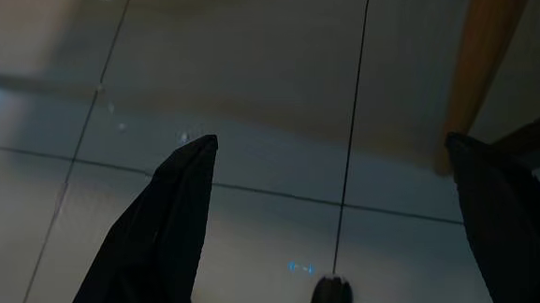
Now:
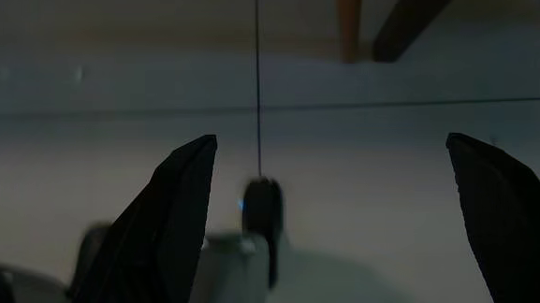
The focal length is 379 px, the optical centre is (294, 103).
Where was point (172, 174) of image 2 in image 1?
on the gripper
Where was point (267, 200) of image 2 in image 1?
out of view
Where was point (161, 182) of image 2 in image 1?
on the gripper
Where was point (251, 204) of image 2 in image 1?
out of view
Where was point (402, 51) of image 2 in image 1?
hidden
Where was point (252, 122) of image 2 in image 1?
[333, 218]
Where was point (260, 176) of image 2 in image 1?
[334, 274]
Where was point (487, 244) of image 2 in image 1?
on the gripper
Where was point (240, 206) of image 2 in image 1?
[310, 302]
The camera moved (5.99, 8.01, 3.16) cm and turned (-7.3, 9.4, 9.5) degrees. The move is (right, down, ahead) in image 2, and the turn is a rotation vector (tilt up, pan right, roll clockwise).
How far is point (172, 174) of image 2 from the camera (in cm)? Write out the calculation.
Same point in image 1: it moves with the camera, so can't triangulate
Estimated depth ≈ 8.0 cm
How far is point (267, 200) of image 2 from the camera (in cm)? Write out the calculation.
Same point in image 1: out of view, so can't triangulate
Estimated depth ≈ 63.1 cm
